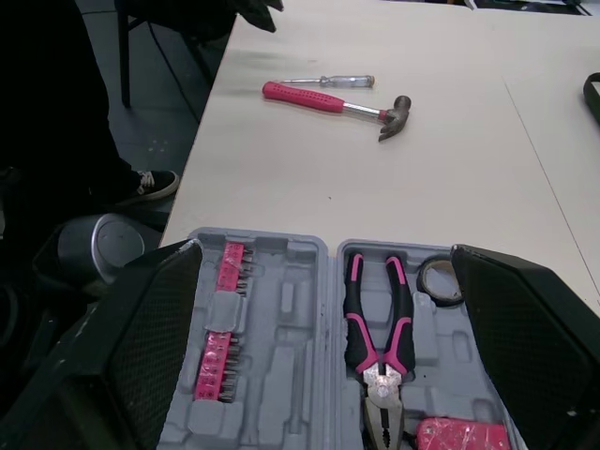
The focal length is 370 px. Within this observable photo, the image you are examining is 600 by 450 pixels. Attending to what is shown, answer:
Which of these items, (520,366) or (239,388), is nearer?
(520,366)

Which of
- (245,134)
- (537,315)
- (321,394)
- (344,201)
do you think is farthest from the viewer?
(245,134)

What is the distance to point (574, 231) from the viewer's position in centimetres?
36.4

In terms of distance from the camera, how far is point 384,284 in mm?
306

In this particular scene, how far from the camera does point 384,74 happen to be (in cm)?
50.3

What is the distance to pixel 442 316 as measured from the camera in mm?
292

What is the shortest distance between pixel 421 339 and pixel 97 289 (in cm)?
32.7

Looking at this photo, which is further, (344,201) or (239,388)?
(344,201)

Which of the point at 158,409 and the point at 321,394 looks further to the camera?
the point at 321,394

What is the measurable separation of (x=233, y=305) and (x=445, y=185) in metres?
0.254

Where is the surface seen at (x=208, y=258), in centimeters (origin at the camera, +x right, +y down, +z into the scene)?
(-8.1, 2.6, 32.2)

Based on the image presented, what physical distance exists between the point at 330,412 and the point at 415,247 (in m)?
0.152

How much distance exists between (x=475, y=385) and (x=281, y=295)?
158mm

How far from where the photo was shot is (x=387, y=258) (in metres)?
0.319

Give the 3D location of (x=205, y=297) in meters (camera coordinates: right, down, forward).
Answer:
(-0.077, 0.056, 0.298)

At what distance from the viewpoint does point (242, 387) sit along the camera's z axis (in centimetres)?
25.6

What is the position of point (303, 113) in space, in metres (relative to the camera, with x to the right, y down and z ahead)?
(0.003, -0.141, 0.450)

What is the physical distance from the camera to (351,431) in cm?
23.9

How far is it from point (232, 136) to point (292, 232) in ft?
0.511

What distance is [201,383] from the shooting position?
25.3 cm

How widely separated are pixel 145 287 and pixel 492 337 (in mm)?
74

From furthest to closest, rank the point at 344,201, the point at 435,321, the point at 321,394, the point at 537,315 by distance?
1. the point at 344,201
2. the point at 435,321
3. the point at 321,394
4. the point at 537,315

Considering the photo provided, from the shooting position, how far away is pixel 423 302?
0.293m
